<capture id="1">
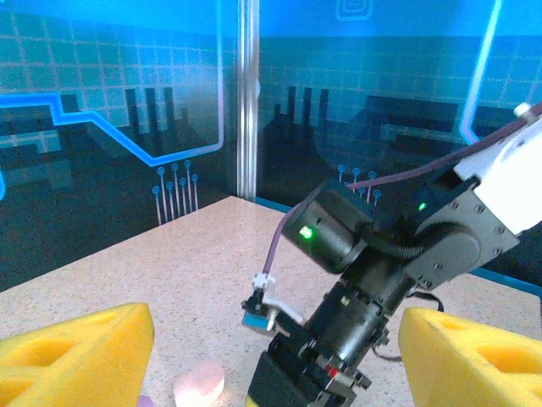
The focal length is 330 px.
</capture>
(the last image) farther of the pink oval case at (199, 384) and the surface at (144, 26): surface at (144, 26)
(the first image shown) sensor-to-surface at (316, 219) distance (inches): 10.9
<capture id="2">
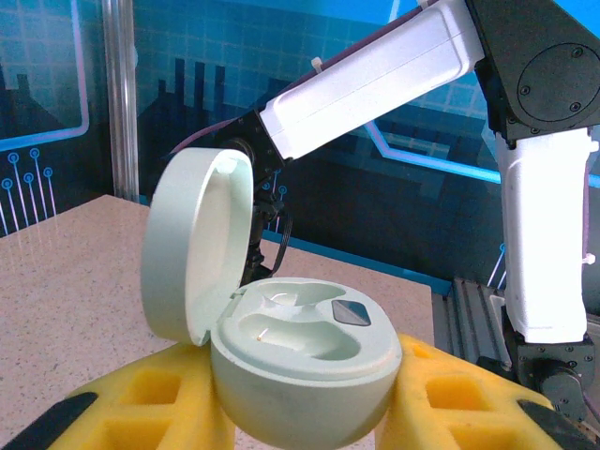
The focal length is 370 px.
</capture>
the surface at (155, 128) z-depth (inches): 30.1
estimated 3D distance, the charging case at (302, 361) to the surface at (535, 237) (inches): 12.3
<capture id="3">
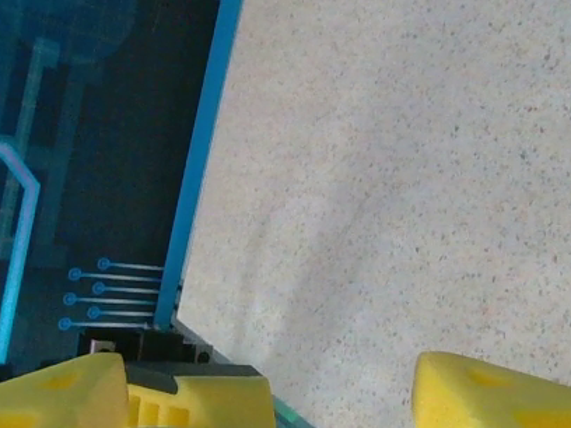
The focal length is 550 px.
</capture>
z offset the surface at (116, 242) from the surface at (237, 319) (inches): 5.6
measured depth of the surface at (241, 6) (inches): 31.6
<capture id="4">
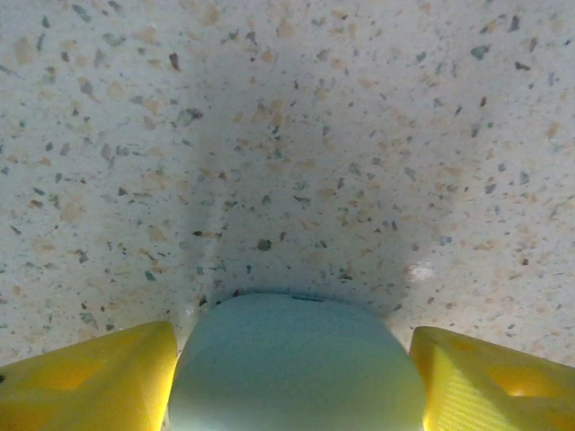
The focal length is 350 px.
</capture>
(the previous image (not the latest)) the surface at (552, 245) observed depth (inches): 15.0
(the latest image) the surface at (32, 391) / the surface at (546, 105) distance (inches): 5.1
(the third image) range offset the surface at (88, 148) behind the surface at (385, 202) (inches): 9.9
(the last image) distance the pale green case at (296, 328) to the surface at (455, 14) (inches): 3.2
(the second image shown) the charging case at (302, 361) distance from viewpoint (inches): 2.7
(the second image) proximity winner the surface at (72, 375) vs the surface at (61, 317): surface at (72, 375)
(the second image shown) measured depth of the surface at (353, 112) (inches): 12.1
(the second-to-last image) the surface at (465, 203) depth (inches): 17.2
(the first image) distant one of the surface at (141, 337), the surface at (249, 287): surface at (249, 287)
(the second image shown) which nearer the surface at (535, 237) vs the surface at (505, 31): surface at (505, 31)
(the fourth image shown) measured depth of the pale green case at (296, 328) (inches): 3.1
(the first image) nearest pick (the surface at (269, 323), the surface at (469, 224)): surface at (469, 224)
